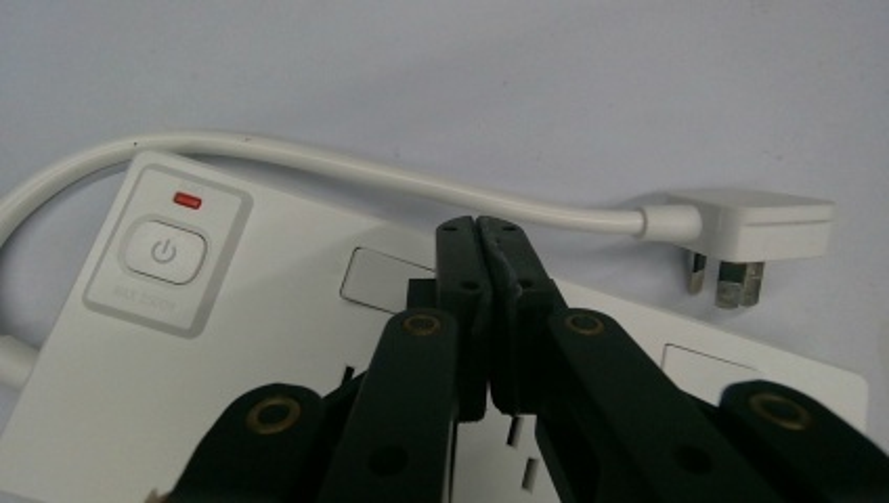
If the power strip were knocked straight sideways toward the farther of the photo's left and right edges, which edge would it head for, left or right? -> right
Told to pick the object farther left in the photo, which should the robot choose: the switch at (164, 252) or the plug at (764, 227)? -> the switch
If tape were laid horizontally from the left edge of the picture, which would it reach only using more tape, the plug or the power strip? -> the plug
